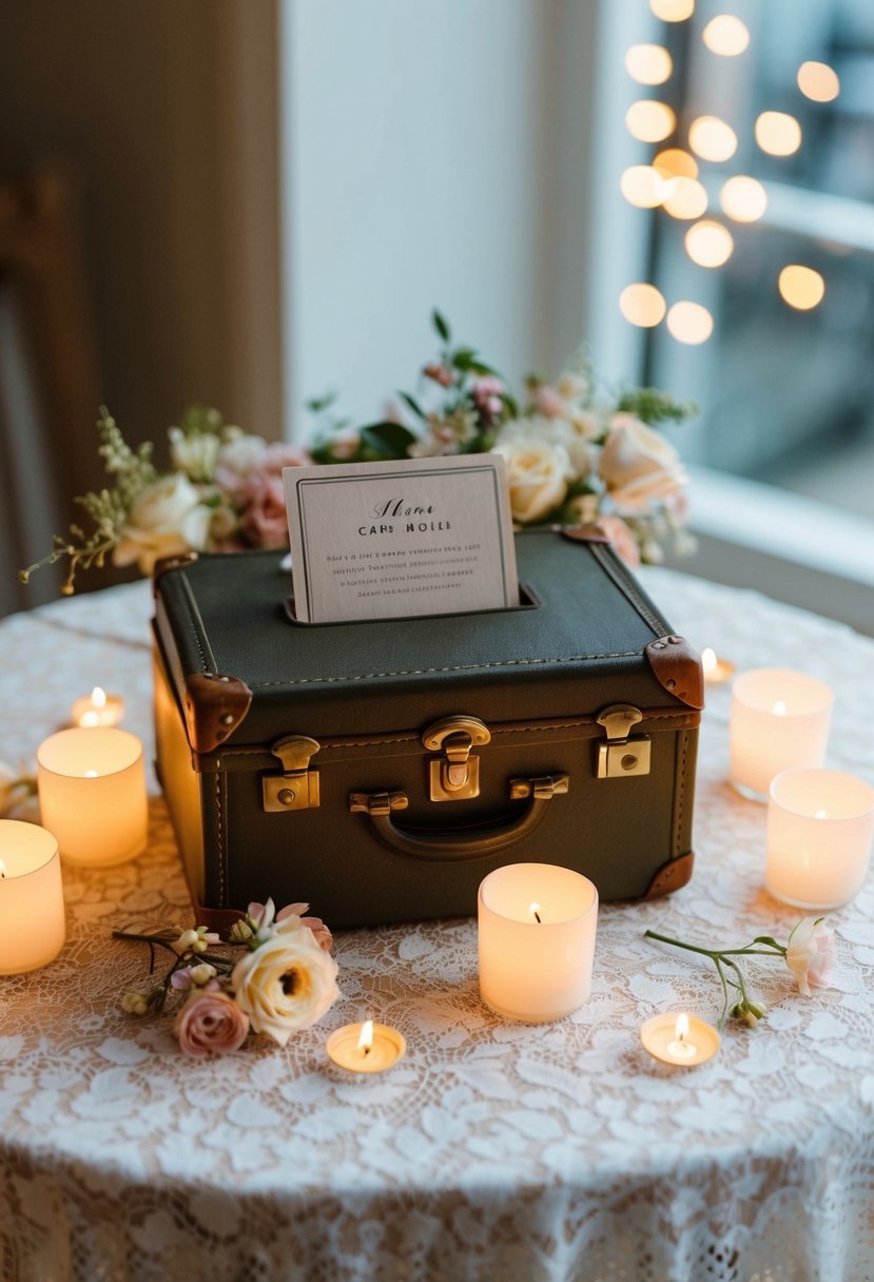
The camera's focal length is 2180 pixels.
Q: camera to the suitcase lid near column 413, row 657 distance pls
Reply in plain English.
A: Relative to the camera, the suitcase lid near column 413, row 657 sits at a depth of 112.4 centimetres.
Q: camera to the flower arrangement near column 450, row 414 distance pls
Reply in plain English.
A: Relative to the camera, the flower arrangement near column 450, row 414 sits at a depth of 139.9 centimetres.
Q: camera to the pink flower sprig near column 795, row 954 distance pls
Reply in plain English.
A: Relative to the camera, the pink flower sprig near column 795, row 954 sits at a depth of 108.7 centimetres.
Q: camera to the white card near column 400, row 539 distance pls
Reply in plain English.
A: Relative to the camera, the white card near column 400, row 539 sits at a depth of 116.1 centimetres.
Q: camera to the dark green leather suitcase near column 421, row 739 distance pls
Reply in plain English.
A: Relative to the camera, the dark green leather suitcase near column 421, row 739 sits at a depth of 110.8 centimetres.
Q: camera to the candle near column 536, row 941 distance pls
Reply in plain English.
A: Relative to the camera, the candle near column 536, row 941 sits at a depth of 104.8 centimetres.
